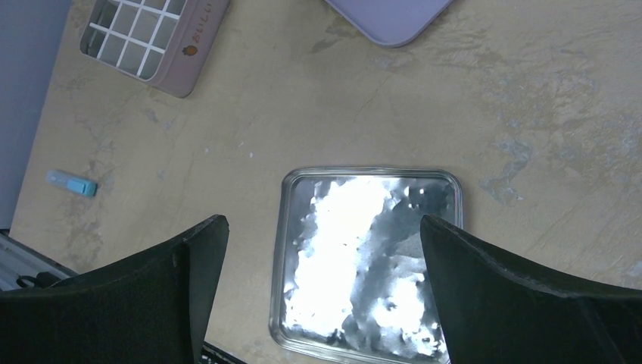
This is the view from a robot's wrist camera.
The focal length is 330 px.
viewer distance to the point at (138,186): 47.2 cm
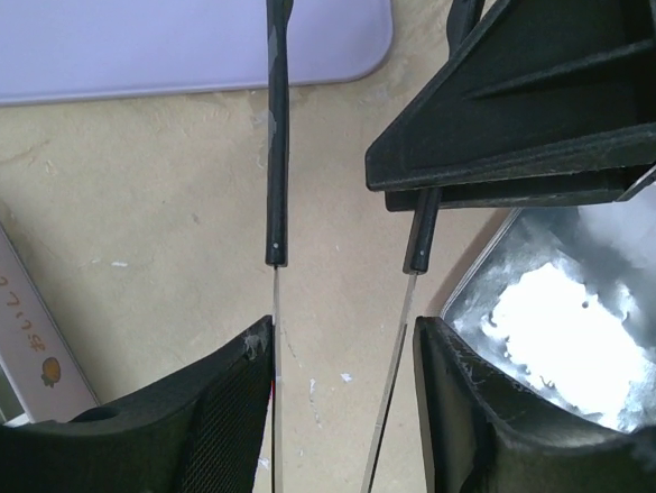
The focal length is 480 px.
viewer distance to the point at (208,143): 31.6 cm
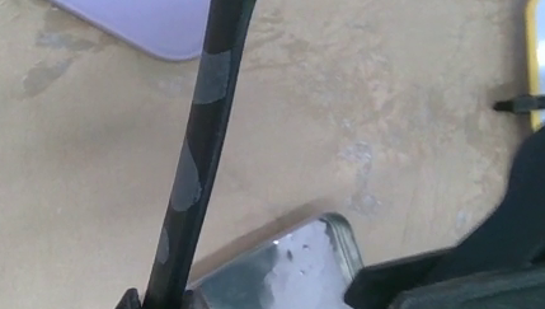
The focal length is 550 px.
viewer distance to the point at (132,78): 32.8 cm
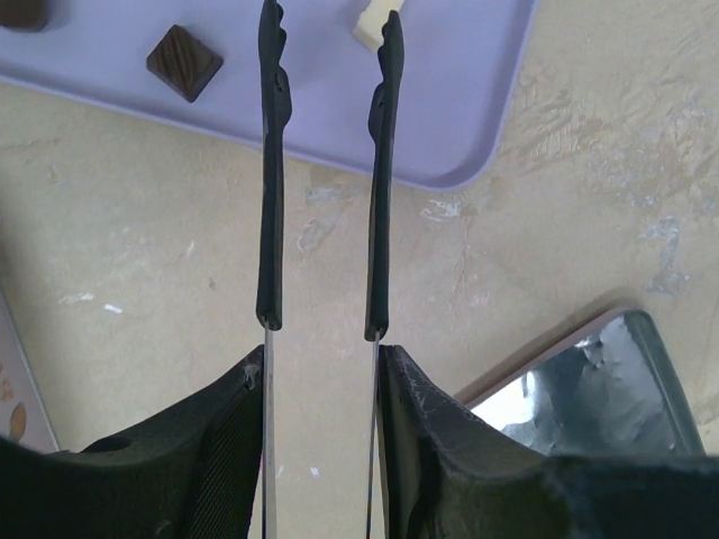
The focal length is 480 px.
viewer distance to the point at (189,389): 27.6 cm
